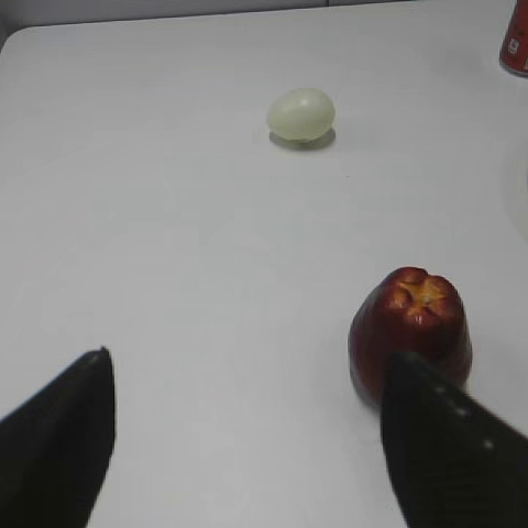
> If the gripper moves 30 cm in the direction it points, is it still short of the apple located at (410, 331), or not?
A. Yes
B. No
B. No
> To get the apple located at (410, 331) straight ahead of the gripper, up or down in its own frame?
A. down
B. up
A. down
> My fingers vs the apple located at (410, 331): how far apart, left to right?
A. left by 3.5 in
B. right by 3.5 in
B. right by 3.5 in
